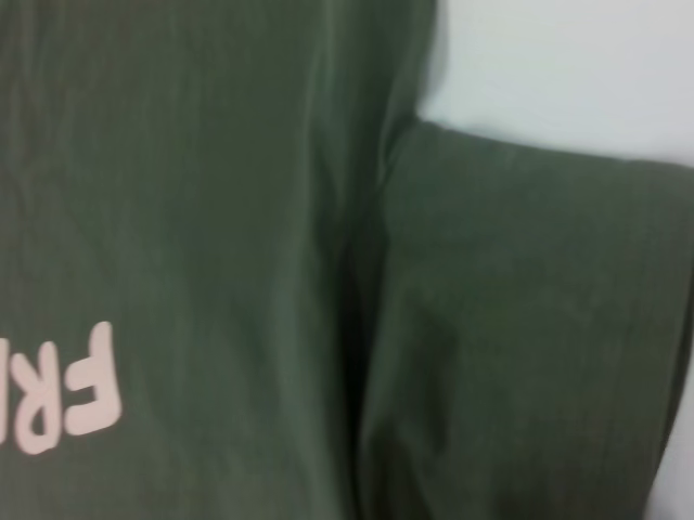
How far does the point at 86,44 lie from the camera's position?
13.22 inches

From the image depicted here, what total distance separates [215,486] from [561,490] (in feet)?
0.417

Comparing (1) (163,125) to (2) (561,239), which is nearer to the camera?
(2) (561,239)

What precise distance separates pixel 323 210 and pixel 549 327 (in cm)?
9.2

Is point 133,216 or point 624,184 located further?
point 133,216

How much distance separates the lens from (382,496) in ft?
0.702

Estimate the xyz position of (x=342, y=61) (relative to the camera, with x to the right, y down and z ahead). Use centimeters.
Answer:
(-0.4, -7.7, 25.1)

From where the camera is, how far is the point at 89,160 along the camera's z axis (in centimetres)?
31.9

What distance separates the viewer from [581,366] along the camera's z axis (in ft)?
0.633

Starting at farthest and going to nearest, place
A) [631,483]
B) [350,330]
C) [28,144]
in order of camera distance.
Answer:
1. [28,144]
2. [350,330]
3. [631,483]

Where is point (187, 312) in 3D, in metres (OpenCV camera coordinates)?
(-0.068, 0.021, 0.271)

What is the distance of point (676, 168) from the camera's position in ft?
0.621

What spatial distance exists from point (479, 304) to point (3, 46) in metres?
0.319

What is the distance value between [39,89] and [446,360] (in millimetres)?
268

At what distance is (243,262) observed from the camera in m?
0.260

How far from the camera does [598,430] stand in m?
0.188

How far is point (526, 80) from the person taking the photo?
0.218 meters

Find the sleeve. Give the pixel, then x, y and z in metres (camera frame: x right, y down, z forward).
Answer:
(521, 324), at (0.052, 0.019, 0.204)
